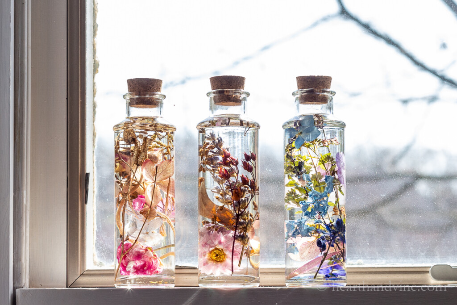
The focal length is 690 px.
What is the longest measurement of the glass bottle @ (228, 189)?
Answer:
16.4 cm
What's the pink flower @ (217, 251)'s width?
Answer:
3.7 cm
How wide must the gripper open to fit around the glass bottle @ (228, 189)?
Answer:
4.6 cm
Jaw opening for the cork stopper @ (142, 90)?
Answer:
2.7 cm
I'd like the real length of the bottle neck @ (314, 101), please.
Answer:
3.1 cm
Tell me the distance between the camera and the pink flower @ (217, 251).
Answer:
53.8 cm
